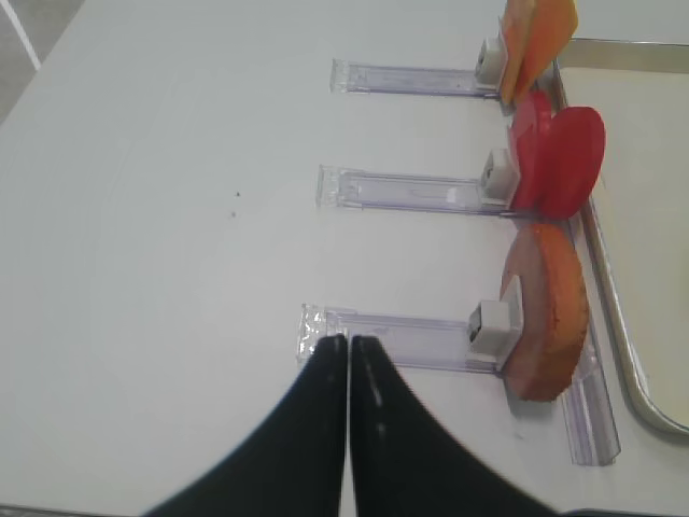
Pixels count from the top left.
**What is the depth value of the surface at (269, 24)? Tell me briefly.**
I'd estimate 513 mm.

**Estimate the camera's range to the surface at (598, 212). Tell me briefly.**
Roughly 365 mm from the viewpoint.

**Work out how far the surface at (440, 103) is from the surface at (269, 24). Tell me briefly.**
That's roughly 192 mm.

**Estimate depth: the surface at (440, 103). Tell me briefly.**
Close to 445 mm.

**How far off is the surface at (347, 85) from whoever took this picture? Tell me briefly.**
It's roughly 461 mm from the lens.

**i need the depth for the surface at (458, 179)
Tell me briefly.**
Approximately 393 mm.

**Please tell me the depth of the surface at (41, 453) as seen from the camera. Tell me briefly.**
Maybe 283 mm.

